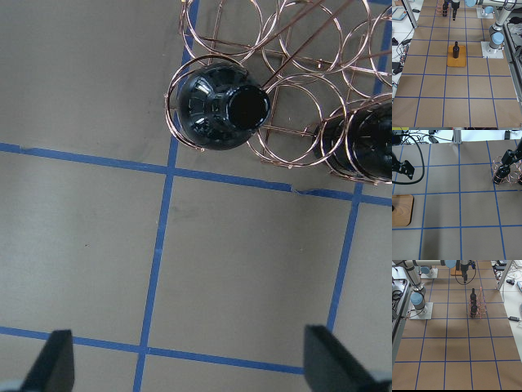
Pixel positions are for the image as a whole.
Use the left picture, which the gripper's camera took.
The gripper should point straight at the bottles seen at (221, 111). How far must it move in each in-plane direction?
Move 2.6 centimeters to the right and 10.0 centimeters up.

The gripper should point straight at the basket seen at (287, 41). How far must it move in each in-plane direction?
Move 14.4 centimeters to the right and 21.0 centimeters up.

